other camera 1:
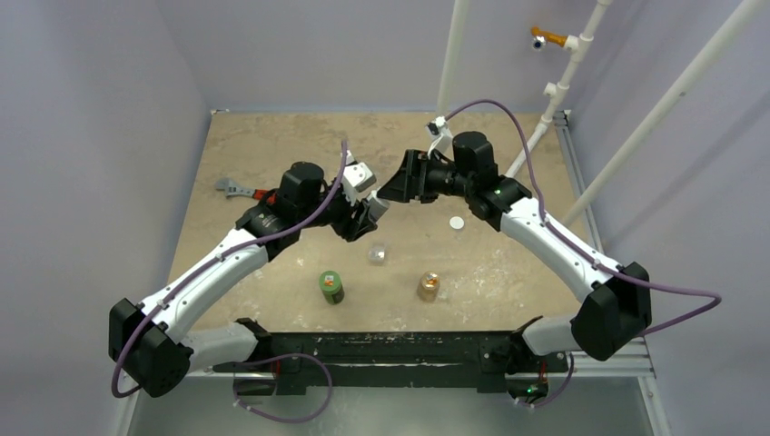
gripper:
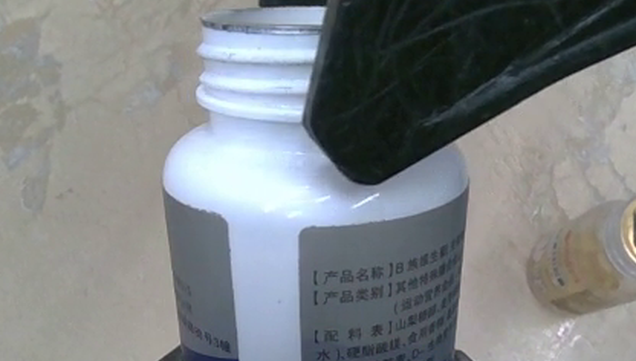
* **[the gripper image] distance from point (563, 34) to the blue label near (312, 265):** 4.3 cm
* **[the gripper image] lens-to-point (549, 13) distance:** 7.4 cm
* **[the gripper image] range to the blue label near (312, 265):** 9.1 cm
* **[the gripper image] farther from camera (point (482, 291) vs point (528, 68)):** Point (482, 291)
